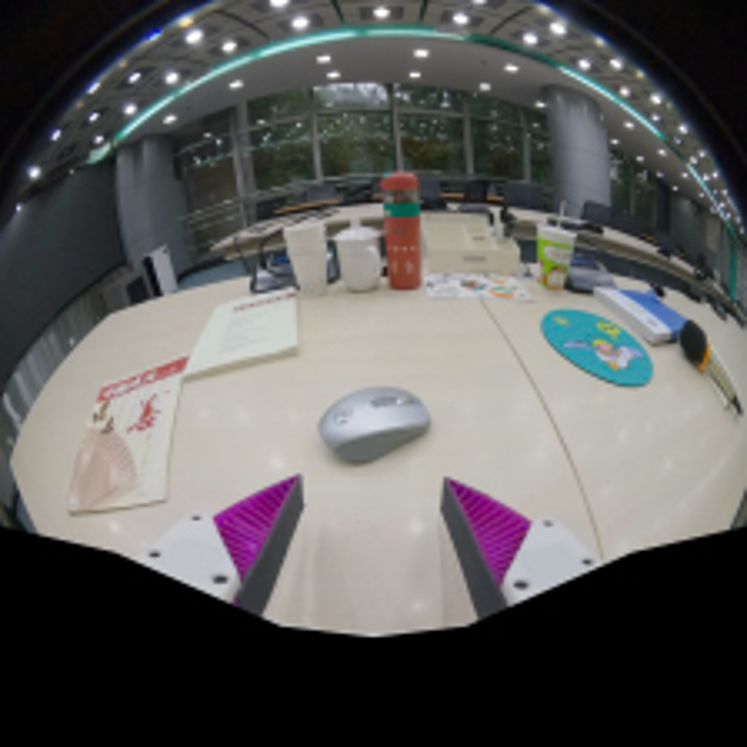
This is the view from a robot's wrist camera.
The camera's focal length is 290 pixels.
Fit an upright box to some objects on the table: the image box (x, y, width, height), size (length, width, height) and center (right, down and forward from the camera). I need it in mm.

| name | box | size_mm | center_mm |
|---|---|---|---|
| silver computer mouse | [320, 387, 110, 77] | [89, 52, 34] | [1, 46, 255] |

